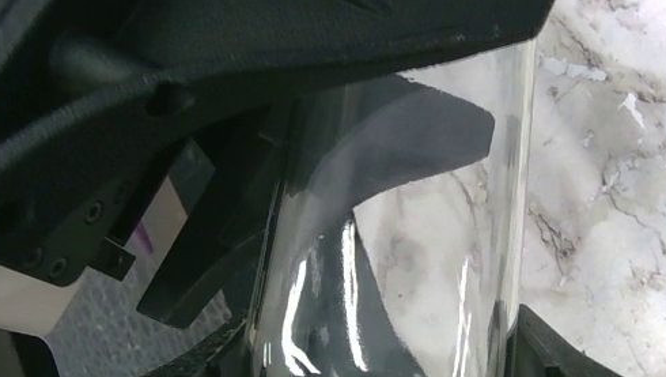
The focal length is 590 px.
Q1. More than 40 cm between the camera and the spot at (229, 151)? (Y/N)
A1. N

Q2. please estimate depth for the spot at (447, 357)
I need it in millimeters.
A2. 109 mm

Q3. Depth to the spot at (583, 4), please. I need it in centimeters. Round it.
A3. 28 cm

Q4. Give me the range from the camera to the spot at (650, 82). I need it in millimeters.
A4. 265 mm

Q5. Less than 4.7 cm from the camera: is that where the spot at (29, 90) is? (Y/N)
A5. N

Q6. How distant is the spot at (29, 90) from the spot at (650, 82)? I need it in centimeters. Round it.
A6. 26 cm

